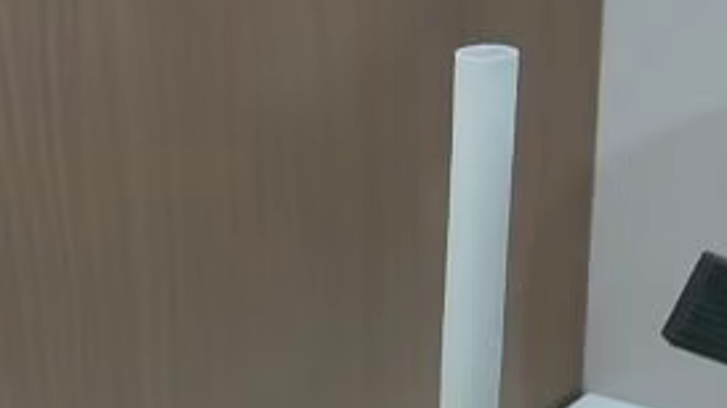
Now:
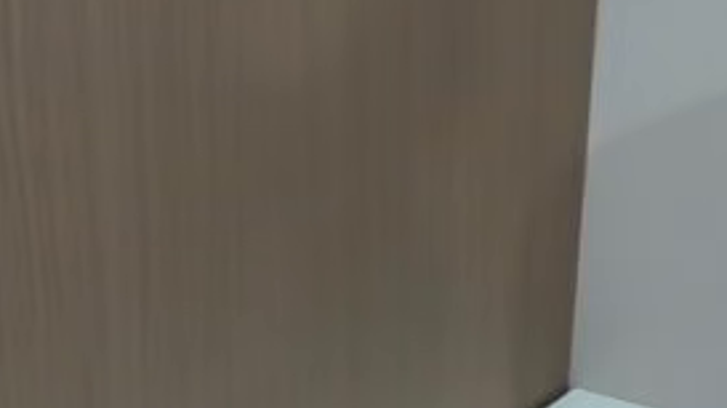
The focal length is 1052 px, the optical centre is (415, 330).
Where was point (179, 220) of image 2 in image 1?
[204, 241]
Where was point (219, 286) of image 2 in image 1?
[242, 302]
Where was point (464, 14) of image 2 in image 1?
[471, 39]
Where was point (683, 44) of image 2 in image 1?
[684, 60]
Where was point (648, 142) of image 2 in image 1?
[653, 154]
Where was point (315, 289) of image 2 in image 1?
[332, 302]
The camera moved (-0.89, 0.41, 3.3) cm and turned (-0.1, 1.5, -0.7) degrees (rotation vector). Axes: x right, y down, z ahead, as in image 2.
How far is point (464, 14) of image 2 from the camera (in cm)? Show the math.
In image 1: (471, 39)
Lens distortion: small
With the camera's turn undone = (471, 39) rotated by (0.1, -1.5, 0.7) degrees = (447, 38)
Shift in y = 38 − 14 = 24 px
Pixels from centre = 38 − 330 = -292 px
Depth = (focal length × move down − pixels from centre × move ahead) ÷ shift = (1052 × 0.41 − (-292) × 3.3) ÷ 24 = (431.32 − (-963.6)) ÷ 24 = 1394.92 ÷ 24 = 58.1 cm
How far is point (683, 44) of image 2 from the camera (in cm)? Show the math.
In image 1: (684, 60)
Lens distortion: small
With the camera's turn undone = (684, 60) rotated by (0.1, -1.5, 0.7) degrees = (658, 63)
Shift in x = 658 − 683 = -25 px
Pixels from centre = 658 − 415 = 243 px
Depth = (focal length × move right − pixels from centre × move ahead) ÷ shift = (1052 × (-0.89) − 243 × 3.3) ÷ (-25) = (-936.28 − 801.9) ÷ (-25) = -1738.18 ÷ (-25) = 69.5 cm
